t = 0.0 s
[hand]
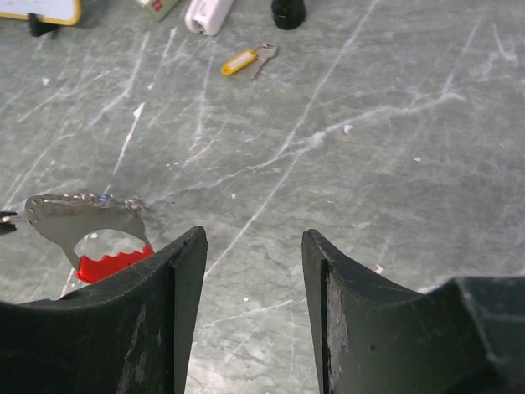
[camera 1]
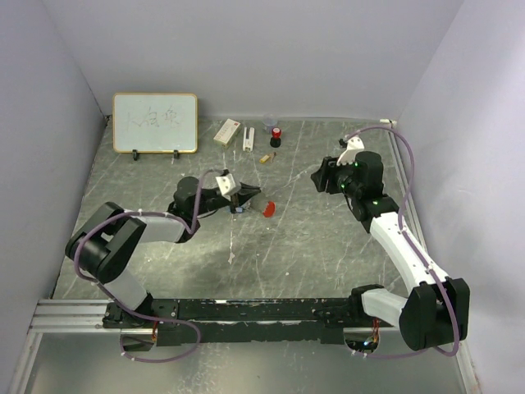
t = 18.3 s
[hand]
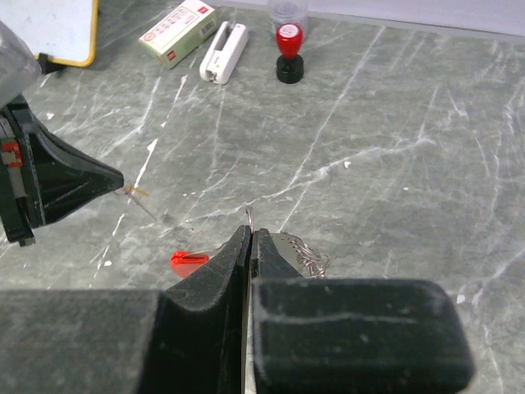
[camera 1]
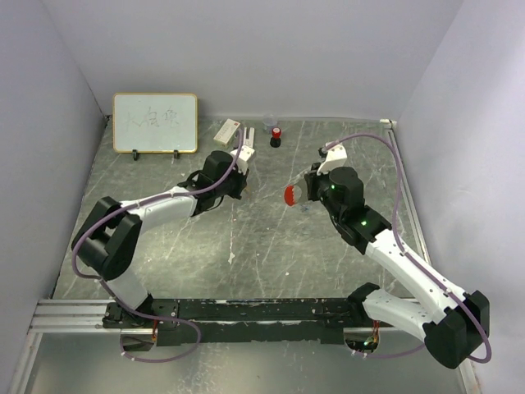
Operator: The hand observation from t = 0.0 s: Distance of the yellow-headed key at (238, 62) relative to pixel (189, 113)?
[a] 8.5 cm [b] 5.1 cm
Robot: a
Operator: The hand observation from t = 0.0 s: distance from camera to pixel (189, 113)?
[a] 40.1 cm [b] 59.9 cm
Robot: a
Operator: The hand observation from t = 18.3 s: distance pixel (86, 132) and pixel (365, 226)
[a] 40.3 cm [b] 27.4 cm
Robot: a
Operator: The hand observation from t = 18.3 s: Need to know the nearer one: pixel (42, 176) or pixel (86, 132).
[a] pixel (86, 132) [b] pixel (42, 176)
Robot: b
